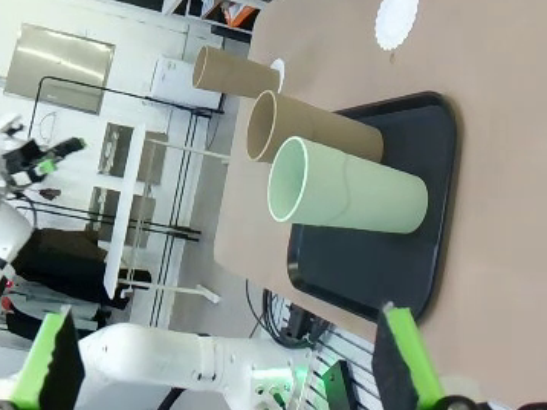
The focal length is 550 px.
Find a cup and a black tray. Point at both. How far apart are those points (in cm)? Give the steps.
Cup: pixel (321, 187), depth ≈ 51.0 cm
Black tray: pixel (352, 268), depth ≈ 68.0 cm
Offset in the image plane ≈ 13.9 cm
Depth offset = 68.0 − 51.0 = 17.0 cm
Distance = √(offset in the image plane² + depth offset²) = √(13.9² + 17.0²) = 22.0 cm
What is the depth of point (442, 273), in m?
0.517
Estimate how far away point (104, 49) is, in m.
4.455
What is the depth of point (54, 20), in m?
4.376
